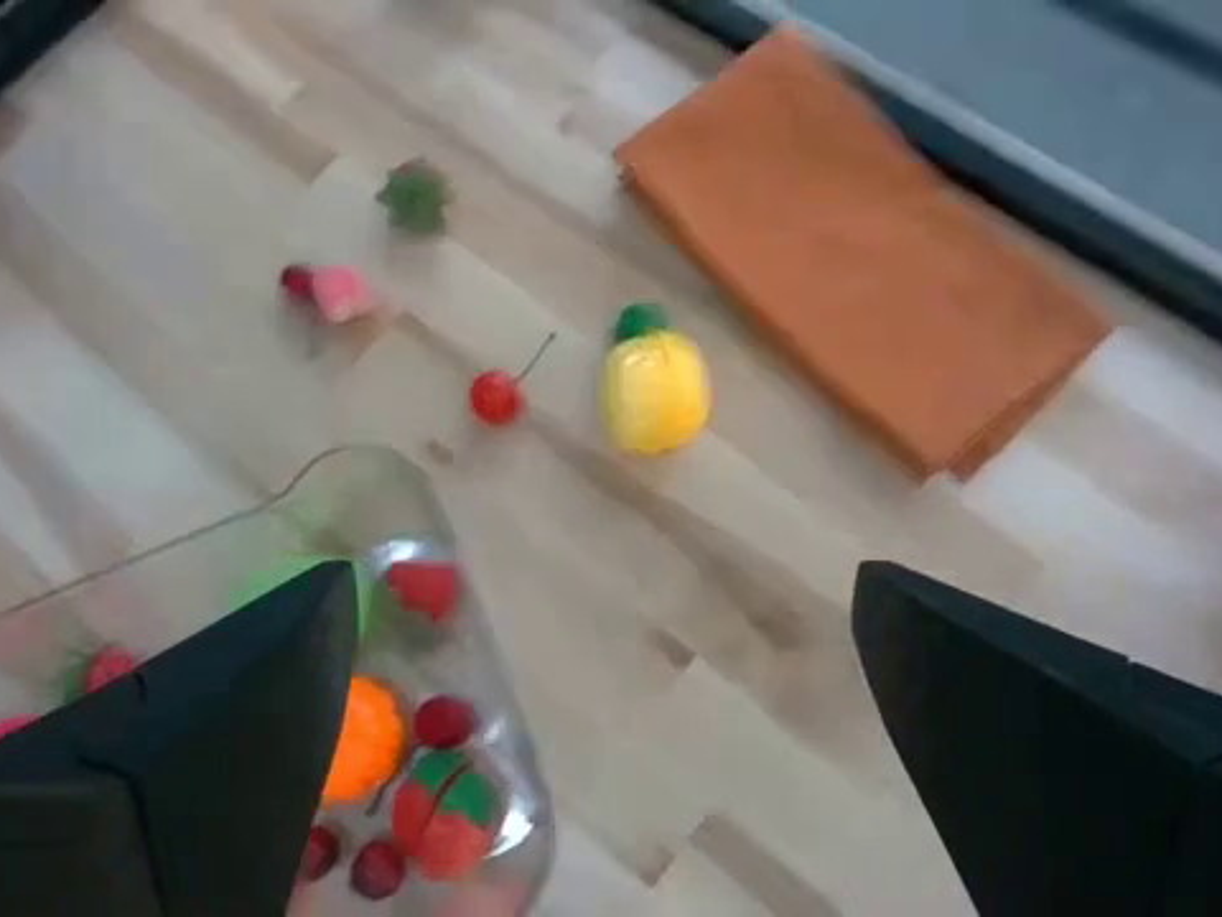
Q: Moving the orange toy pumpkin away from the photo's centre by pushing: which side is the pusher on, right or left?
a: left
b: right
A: b
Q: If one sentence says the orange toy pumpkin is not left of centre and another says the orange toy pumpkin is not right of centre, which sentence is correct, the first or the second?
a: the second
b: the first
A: a
